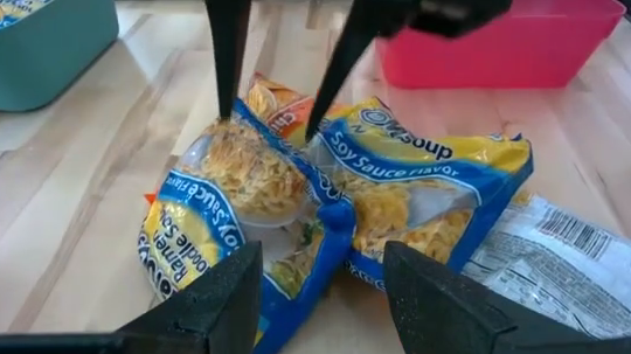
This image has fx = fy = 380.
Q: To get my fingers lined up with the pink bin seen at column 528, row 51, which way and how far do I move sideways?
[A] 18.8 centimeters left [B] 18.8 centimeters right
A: B
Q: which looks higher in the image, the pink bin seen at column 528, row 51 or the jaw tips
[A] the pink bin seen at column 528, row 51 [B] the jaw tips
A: A
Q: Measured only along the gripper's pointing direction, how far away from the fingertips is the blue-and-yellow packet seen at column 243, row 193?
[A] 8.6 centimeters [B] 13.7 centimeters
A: A
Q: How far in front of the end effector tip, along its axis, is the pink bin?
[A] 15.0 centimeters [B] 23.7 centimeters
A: B
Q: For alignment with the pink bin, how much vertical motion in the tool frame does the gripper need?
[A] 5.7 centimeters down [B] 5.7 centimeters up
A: B
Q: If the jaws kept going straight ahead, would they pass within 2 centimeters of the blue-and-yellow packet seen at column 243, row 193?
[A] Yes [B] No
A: B
